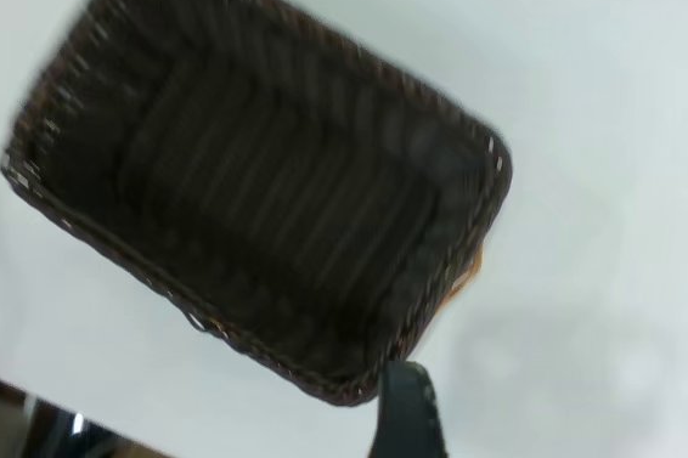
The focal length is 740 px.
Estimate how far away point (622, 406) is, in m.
0.540
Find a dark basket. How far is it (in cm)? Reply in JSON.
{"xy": [263, 170], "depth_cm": 59.3}
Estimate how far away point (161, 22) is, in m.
0.553
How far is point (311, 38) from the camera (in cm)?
47.1
